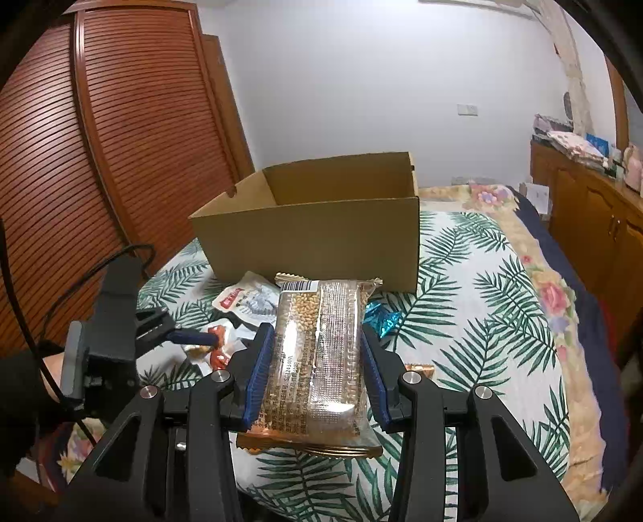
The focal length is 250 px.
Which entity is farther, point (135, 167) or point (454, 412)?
point (135, 167)

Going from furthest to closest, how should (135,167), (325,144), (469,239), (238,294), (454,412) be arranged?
(325,144) → (135,167) → (469,239) → (238,294) → (454,412)

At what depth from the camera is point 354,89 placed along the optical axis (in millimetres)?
1589

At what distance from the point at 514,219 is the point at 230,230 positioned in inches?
44.72

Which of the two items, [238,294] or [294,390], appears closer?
[294,390]

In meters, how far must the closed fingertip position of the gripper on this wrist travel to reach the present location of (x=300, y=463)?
0.126

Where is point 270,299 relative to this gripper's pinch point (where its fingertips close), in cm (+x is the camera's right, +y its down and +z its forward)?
(-5.3, 0.2, 15.3)

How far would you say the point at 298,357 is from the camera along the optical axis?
0.350ft

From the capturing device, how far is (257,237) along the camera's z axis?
30.3cm

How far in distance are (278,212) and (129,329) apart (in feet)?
0.638

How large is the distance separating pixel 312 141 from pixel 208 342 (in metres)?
2.115

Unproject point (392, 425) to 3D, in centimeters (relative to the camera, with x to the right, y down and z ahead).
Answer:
(2.4, 4.9, 6.3)

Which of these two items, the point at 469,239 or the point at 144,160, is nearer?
the point at 469,239

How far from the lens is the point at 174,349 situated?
0.284 meters

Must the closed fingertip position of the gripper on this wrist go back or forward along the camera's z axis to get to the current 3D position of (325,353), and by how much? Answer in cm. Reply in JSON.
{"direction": "back", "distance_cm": 2.5}

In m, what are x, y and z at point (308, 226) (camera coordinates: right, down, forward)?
(-0.008, -0.044, 0.270)

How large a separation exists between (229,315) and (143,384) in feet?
0.520

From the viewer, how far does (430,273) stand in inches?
12.16

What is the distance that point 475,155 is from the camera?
1.576 metres

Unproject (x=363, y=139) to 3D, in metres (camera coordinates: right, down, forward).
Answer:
(0.403, -1.058, 1.846)

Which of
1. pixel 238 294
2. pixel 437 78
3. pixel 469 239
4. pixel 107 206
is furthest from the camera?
pixel 437 78

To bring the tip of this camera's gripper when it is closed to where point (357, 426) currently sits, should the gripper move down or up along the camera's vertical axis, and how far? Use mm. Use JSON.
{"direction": "down", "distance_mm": 31}

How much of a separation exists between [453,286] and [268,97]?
2.258 metres

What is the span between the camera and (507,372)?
0.166m

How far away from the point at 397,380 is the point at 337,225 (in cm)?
20.1

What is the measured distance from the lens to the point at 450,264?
313 millimetres

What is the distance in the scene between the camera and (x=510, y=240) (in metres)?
0.720
